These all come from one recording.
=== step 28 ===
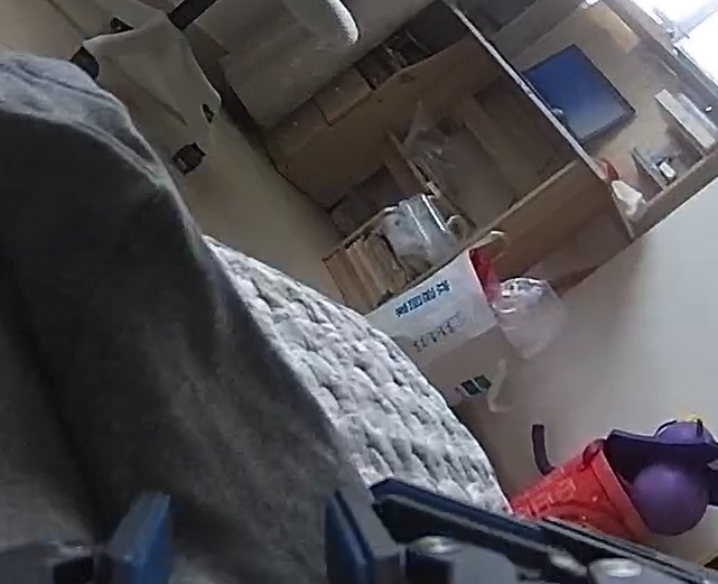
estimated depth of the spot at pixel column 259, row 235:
1.9 m
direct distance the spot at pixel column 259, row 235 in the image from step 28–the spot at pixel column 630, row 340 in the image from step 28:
0.9 m
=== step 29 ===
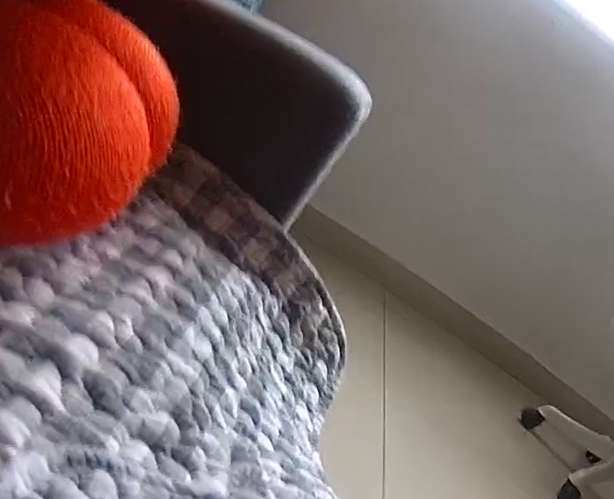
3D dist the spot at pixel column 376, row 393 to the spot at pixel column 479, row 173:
0.9 m
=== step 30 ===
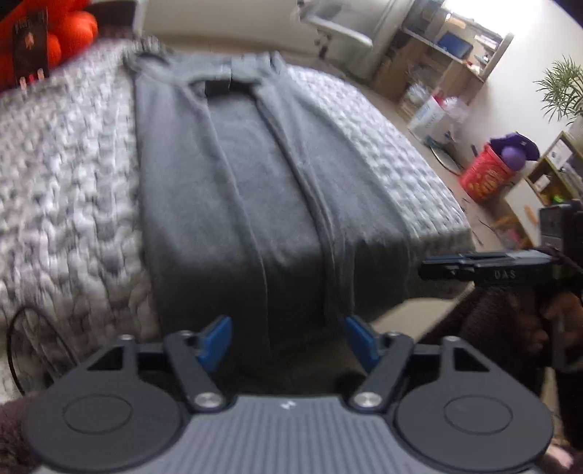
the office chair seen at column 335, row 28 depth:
1.3 m
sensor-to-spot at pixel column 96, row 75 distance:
0.3 m
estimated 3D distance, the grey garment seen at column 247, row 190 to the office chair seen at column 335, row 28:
1.8 m
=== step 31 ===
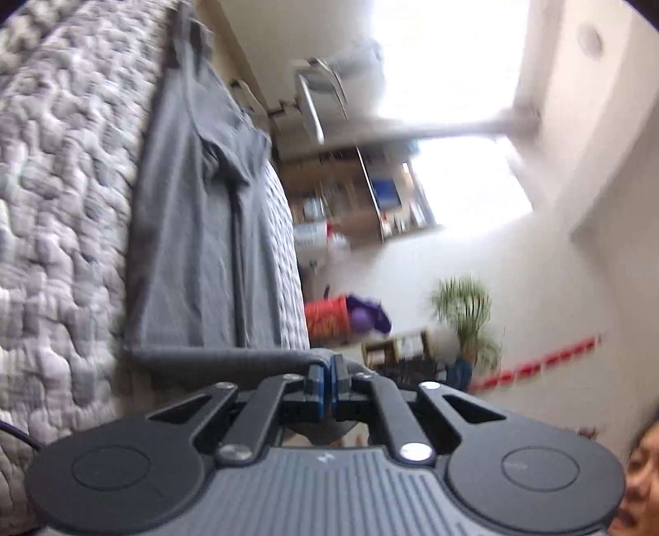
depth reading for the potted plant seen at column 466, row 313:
1.7 m
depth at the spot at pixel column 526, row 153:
2.3 m
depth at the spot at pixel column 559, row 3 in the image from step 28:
2.6 m
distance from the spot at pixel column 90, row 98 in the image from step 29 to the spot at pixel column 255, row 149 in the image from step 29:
0.2 m
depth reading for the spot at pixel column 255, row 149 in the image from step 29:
0.5 m
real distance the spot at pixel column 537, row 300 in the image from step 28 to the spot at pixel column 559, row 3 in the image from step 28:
1.2 m
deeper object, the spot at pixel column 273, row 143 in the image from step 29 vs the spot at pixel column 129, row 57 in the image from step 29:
The spot at pixel column 273, row 143 in the image from step 29
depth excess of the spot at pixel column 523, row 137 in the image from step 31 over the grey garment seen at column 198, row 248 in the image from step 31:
2.1 m
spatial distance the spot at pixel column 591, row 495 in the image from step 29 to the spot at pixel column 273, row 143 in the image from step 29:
1.5 m
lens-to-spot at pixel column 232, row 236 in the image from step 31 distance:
0.3 m
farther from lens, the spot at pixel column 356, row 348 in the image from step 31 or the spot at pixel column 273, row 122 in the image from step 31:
The spot at pixel column 273, row 122 in the image from step 31
